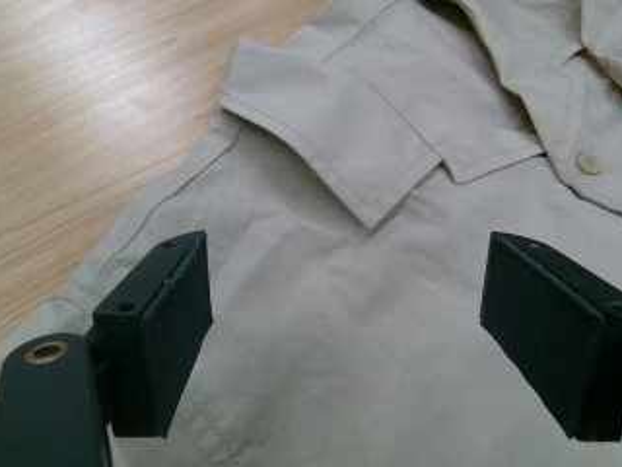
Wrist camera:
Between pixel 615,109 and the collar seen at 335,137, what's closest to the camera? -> collar seen at 335,137
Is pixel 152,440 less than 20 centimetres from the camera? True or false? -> True.
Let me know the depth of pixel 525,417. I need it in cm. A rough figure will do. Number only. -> 12
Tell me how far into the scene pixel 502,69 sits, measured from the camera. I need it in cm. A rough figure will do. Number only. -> 19
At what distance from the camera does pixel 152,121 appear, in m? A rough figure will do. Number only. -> 0.18
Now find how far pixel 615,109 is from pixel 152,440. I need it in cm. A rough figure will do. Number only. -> 22
